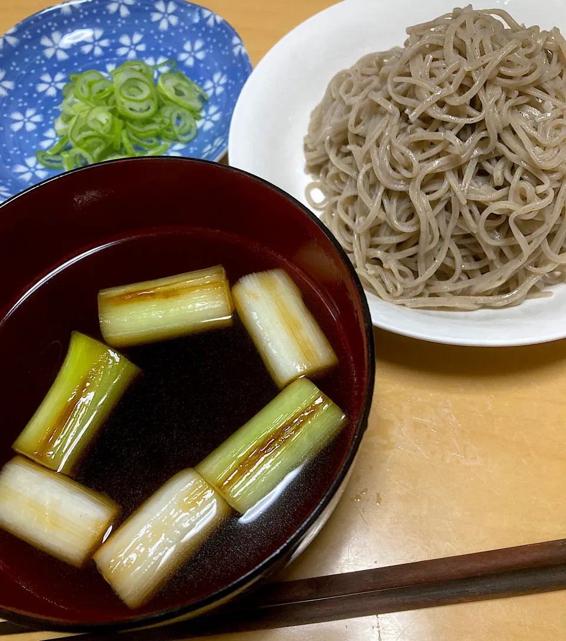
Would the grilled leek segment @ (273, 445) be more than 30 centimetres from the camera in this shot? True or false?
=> false
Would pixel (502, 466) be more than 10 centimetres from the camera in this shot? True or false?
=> true
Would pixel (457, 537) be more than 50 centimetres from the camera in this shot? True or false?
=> false
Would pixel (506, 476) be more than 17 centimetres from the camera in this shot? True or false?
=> true
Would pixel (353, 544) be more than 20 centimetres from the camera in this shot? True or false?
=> true
